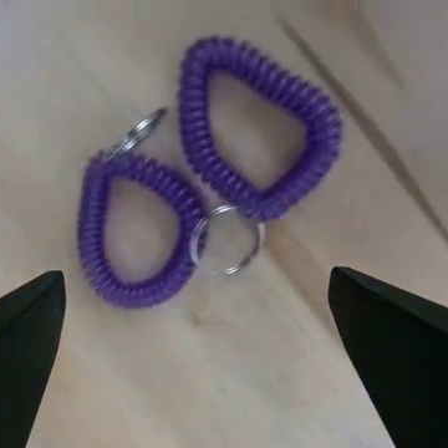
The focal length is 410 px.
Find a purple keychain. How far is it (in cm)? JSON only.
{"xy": [215, 54], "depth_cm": 11.8}
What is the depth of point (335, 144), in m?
0.115
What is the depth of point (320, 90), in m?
0.114
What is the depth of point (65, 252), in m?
0.152
